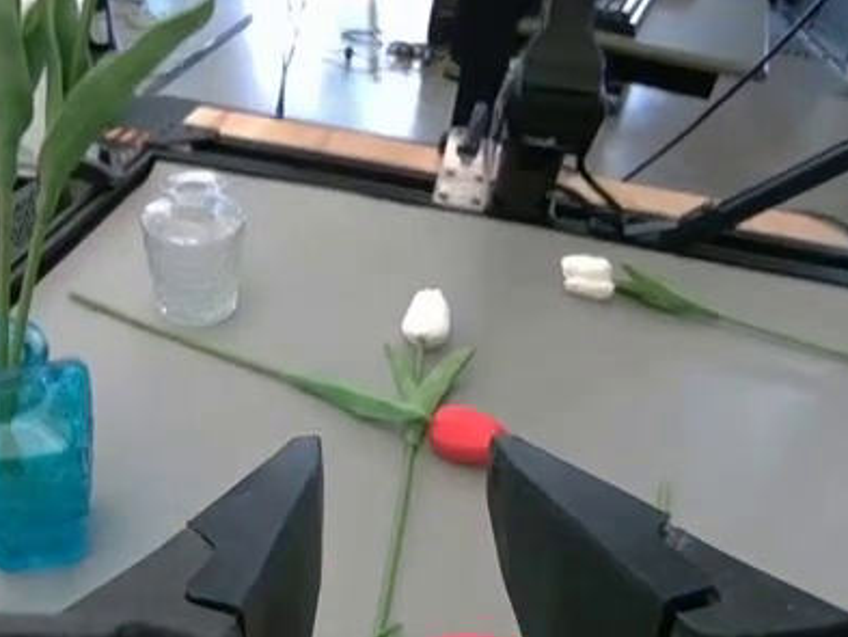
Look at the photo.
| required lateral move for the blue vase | left |
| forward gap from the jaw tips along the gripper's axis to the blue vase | 16 centimetres |
